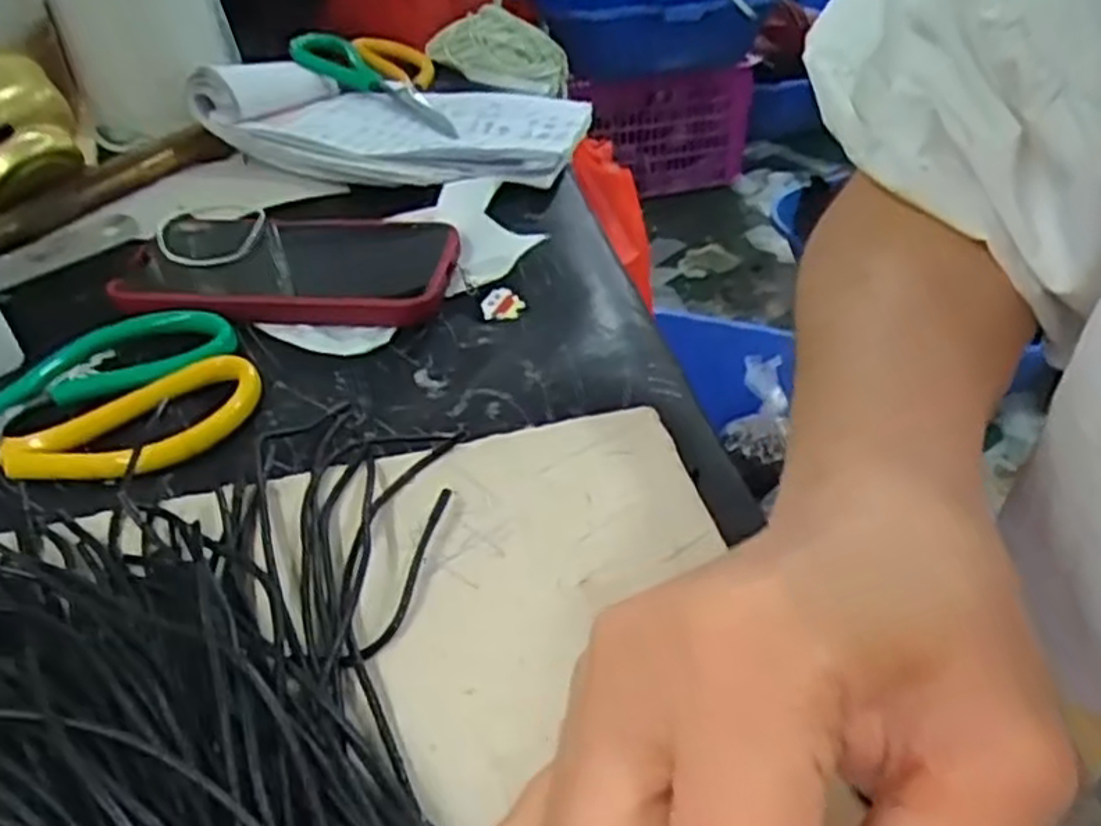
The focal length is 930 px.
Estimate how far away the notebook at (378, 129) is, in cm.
57.2
